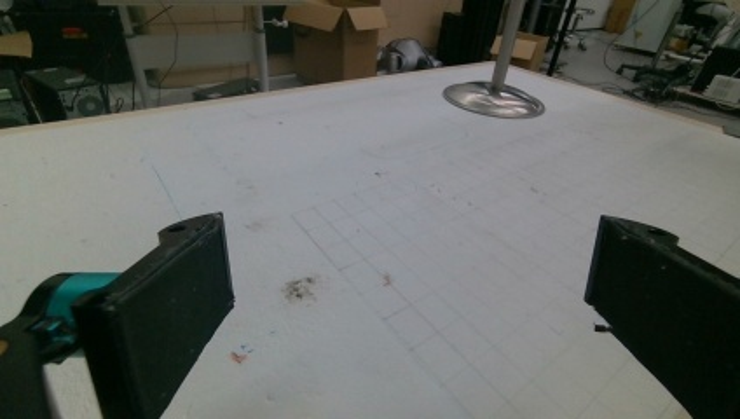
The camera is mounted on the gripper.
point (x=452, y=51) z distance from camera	2.798 m
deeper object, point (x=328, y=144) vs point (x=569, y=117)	point (x=569, y=117)
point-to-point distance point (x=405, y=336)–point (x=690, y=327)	0.156 m
